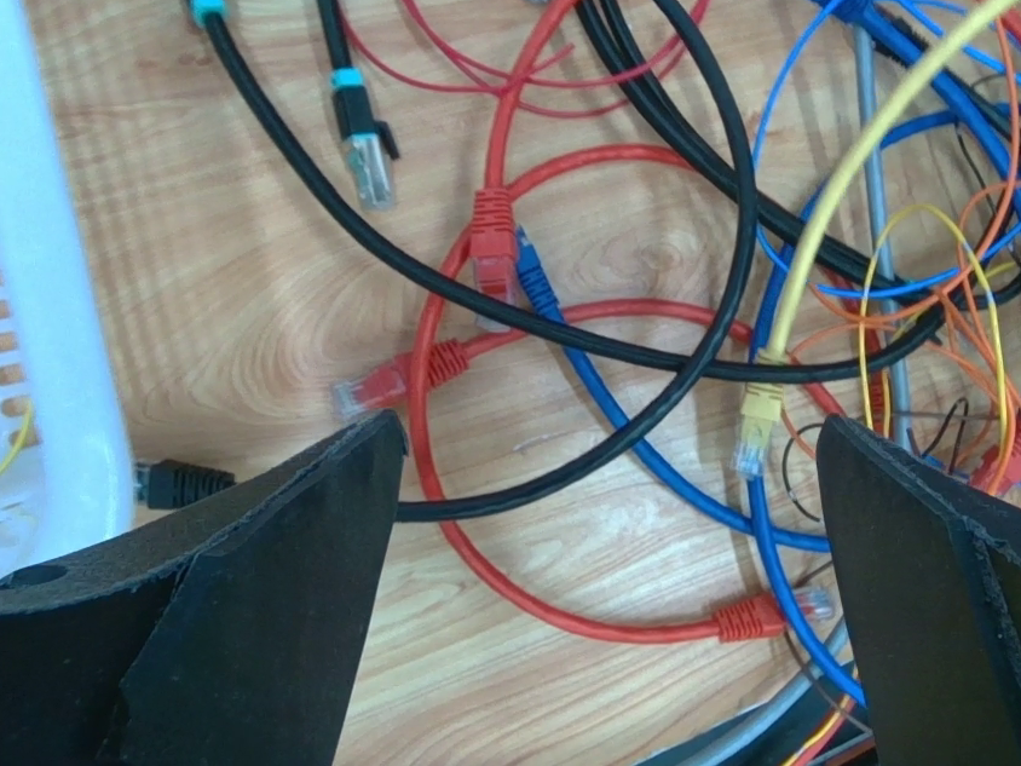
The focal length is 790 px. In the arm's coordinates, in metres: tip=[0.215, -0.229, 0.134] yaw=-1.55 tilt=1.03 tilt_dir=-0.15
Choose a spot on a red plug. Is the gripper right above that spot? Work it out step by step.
Red plug: at (385, 383)
Spot straight below the gripper: (517, 438)
Error right in the picture ~ -0.044 m
Error up in the picture ~ 0.017 m
Picture right, in the arm's axes = (cos(yaw), sin(yaw)) = (cos(-1.55), sin(-1.55)) = (0.021, -1.000)
Picture up, in the arm's axes = (-sin(yaw), cos(yaw)) = (1.000, 0.021)
Move = error right * picture right + error up * picture up = -0.044 * (0.021, -1.000) + 0.017 * (1.000, 0.021) = (0.016, 0.044) m
New position = tip + move = (0.215, -0.229) + (0.016, 0.044) = (0.231, -0.185) m
Distance to move = sqrt(0.016**2 + 0.044**2) = 0.047 m
Lined up (within 0.02 m)? 0.047 >= 0.02, so no
